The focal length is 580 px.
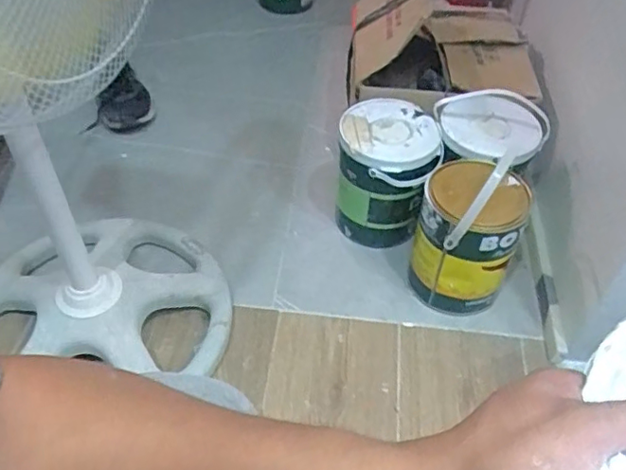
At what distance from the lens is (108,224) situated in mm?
1056

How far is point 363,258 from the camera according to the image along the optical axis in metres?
1.080

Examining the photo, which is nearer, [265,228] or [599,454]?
[599,454]

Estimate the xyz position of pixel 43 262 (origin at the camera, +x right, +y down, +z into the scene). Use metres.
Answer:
(-0.471, 0.047, 1.006)

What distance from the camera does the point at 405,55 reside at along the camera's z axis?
3.642 ft

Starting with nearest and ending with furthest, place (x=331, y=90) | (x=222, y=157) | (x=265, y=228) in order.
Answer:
(x=265, y=228) → (x=222, y=157) → (x=331, y=90)

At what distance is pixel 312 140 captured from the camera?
51.41 inches

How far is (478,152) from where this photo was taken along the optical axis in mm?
978

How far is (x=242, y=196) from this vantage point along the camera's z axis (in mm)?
1183

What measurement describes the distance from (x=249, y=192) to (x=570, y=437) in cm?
100.5

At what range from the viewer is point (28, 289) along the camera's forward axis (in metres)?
0.927

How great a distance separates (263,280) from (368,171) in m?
0.272

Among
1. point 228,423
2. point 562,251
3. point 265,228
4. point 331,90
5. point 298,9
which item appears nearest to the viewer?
point 228,423

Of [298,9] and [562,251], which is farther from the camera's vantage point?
[298,9]

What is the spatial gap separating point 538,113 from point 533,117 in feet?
0.037

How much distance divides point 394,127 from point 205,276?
415 mm

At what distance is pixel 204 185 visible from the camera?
1199 millimetres

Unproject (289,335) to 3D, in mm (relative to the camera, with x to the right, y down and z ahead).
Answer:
(-41, 173, 989)

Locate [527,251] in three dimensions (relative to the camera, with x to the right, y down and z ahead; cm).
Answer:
(41.0, 3.2, 110.0)

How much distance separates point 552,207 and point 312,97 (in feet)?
2.056

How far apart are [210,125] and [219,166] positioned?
15.4 cm

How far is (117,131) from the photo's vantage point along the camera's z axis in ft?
4.300

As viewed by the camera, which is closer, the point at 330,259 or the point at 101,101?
the point at 330,259
